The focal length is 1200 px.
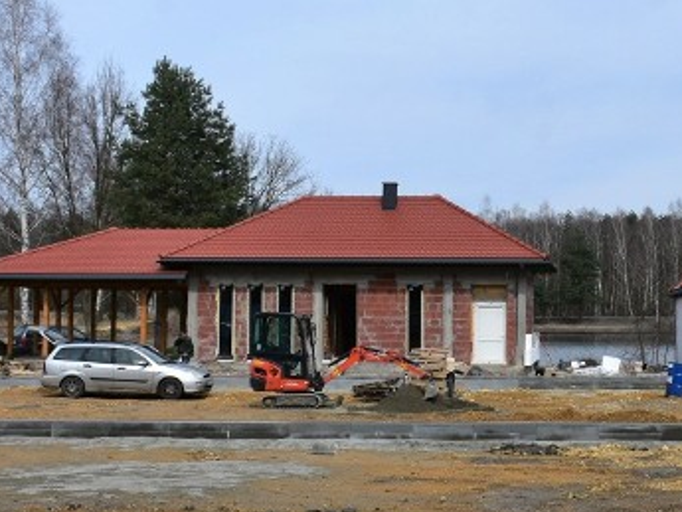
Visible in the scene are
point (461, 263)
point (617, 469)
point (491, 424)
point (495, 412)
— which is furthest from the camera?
point (461, 263)

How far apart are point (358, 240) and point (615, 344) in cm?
3234

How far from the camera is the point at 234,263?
3572 centimetres

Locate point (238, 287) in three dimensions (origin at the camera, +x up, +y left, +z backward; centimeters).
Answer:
(-94, 304, -3616)

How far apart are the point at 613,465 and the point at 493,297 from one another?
1869 cm

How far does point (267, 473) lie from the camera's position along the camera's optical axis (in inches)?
628

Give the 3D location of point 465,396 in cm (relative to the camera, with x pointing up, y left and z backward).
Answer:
(-332, -293, -2814)

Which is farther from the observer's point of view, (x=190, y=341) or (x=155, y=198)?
(x=155, y=198)

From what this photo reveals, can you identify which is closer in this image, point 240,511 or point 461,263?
point 240,511

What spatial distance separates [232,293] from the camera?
3621cm

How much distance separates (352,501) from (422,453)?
5.10m

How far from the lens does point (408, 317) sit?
35206 millimetres

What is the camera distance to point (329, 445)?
1935 cm

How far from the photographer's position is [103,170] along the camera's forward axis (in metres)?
61.5

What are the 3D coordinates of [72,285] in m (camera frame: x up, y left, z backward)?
(-0.91, 8.22, -37.79)

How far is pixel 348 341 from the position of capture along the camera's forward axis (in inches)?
1523

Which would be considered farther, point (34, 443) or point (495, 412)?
point (495, 412)

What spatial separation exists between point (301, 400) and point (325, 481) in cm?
1060

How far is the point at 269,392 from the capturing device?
26.5 metres

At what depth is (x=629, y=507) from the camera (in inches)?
497

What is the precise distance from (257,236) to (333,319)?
3607 mm

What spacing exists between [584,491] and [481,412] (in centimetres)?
1061

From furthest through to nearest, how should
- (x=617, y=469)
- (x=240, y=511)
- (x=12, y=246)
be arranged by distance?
(x=12, y=246), (x=617, y=469), (x=240, y=511)
